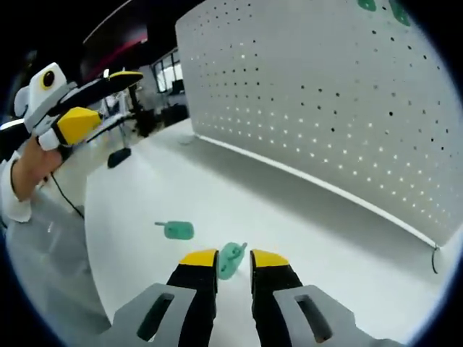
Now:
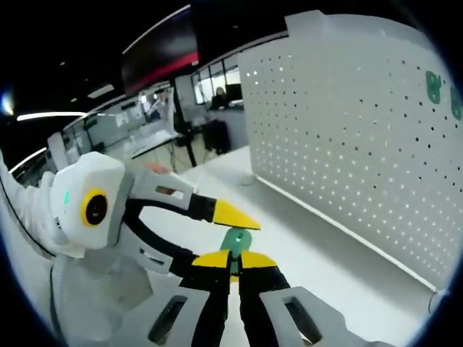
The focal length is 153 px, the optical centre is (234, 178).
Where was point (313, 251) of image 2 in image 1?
[262, 201]
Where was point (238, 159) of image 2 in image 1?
[184, 126]
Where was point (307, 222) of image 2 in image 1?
[254, 171]
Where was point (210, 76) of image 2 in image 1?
[172, 63]
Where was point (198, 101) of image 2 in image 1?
[161, 89]
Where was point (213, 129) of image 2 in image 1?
[174, 114]
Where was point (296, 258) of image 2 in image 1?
[239, 210]
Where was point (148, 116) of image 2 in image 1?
[111, 109]
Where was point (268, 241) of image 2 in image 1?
[204, 194]
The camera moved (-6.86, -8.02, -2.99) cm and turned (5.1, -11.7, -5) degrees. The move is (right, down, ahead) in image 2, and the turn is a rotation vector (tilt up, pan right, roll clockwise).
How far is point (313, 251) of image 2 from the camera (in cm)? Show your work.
Match in image 1: (262, 201)
Lens distortion: too large to triangulate
Estimated depth ≈ 24.2 cm
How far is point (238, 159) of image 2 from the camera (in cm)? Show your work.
Match in image 1: (184, 126)
Lens distortion: too large to triangulate
Estimated depth ≈ 61.4 cm
